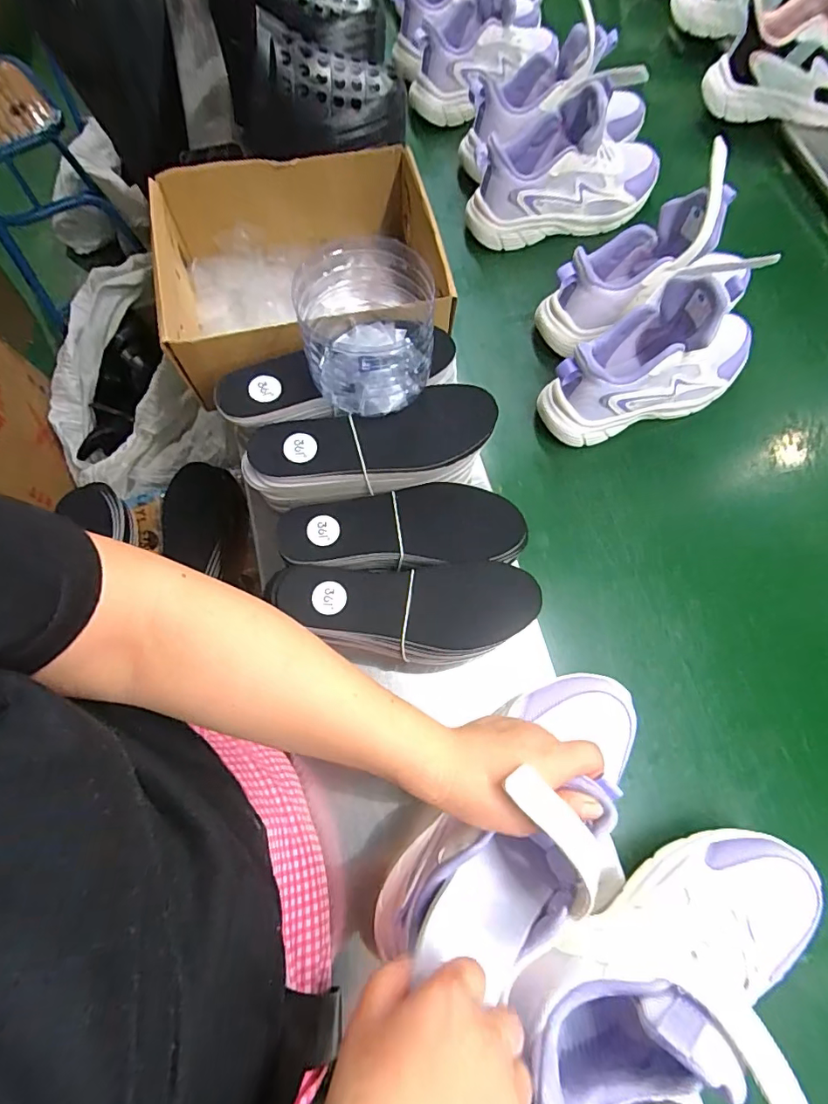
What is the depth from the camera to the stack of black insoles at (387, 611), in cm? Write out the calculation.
Opposite edges: (270, 602), (543, 597)
Actual size across the line of sight ≈ 22.9 cm
Size in the image = √((543 − 270)² + (602 − 597)²) = 273 px
Focal length ≈ 510 px
Depth = focal length × actual size / size in the image = 510 × 22.9 / 273 = 42.8 cm
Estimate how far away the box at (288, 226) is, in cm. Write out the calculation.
Opposite edges: (156, 315), (437, 222)
Actual size across the line of sight ≈ 30.7 cm
Size in the image = √((437 − 156)² + (315 − 222)²) = 296 px
Depth = focal length × actual size / size in the image = 510 × 30.7 / 296 = 52.9 cm
